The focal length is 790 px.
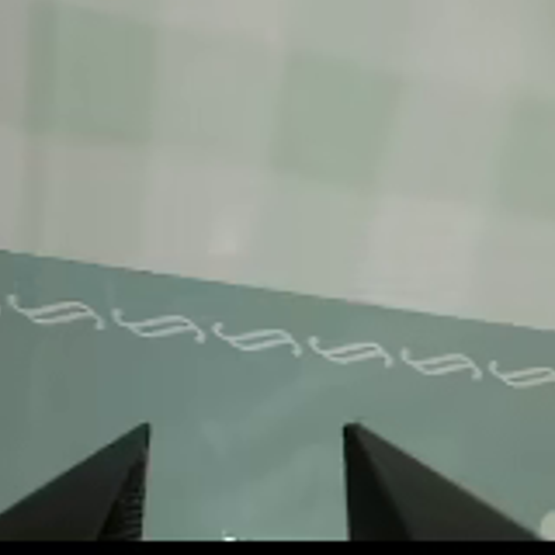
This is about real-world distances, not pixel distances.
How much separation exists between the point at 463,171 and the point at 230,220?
0.086 metres

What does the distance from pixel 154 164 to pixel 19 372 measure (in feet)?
0.297

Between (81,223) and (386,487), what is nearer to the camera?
(386,487)

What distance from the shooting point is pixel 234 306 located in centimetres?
29.2

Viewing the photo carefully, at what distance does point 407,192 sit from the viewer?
11.45 inches

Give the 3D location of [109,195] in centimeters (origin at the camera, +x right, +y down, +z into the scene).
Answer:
(-5.8, -2.8, 27.0)

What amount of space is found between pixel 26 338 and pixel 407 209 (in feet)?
0.477

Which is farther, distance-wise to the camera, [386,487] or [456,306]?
[456,306]

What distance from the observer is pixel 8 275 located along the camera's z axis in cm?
27.2

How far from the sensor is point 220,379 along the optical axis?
29.9cm

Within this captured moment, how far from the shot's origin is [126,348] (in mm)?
288

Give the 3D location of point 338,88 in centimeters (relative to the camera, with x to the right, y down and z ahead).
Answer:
(2.1, -6.4, 27.3)

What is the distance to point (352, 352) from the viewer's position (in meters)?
0.307

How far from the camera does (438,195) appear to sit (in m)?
0.293

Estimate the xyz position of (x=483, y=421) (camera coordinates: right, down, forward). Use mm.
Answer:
(84, 59, 328)

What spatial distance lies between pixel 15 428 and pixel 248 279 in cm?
10.3

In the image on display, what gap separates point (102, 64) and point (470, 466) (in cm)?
21.5

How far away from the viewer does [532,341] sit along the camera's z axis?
0.320 meters

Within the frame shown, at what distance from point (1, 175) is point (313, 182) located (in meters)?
0.107

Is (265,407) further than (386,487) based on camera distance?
Yes

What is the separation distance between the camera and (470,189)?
0.295 metres
